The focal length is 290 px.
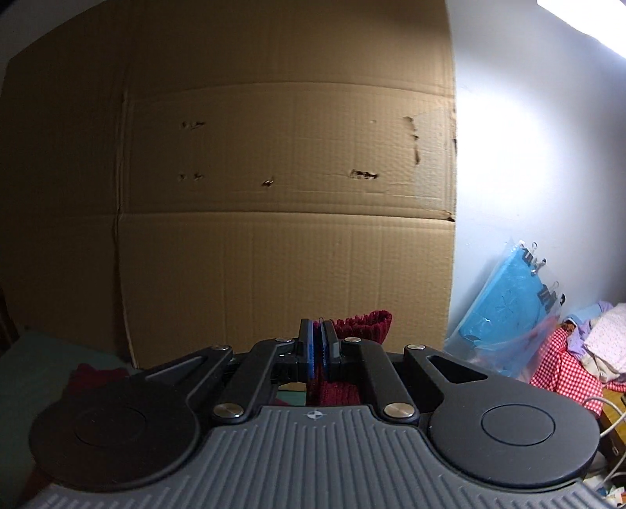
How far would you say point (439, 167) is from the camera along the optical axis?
0.336m

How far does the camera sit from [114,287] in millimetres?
370

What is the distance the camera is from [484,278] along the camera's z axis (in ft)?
1.544

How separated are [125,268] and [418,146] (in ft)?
1.420

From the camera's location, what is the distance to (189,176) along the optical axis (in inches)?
13.29

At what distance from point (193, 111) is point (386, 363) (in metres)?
0.375

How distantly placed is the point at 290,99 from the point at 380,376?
1.118 ft

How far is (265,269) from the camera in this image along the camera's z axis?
358 millimetres

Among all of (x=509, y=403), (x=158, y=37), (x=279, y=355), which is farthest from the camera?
(x=158, y=37)

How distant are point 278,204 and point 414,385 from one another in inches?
11.76

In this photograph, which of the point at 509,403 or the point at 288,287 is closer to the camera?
the point at 509,403

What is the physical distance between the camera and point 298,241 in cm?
35.1

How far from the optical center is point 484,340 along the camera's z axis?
1.455 ft

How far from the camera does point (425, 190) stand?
34.0 centimetres

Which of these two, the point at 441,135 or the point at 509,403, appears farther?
the point at 441,135

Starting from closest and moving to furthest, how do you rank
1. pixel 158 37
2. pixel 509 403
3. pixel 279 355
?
pixel 509 403, pixel 279 355, pixel 158 37

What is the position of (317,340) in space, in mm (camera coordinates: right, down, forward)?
(1, 32, 119)

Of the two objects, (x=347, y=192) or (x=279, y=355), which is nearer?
(x=279, y=355)

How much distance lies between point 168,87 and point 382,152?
0.995 feet

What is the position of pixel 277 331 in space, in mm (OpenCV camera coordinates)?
(-50, 90, 374)

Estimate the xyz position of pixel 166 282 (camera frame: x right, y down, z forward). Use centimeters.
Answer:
(-20.4, 2.6, 36.4)

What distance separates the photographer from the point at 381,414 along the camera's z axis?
2.22 inches

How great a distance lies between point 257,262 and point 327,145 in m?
0.166
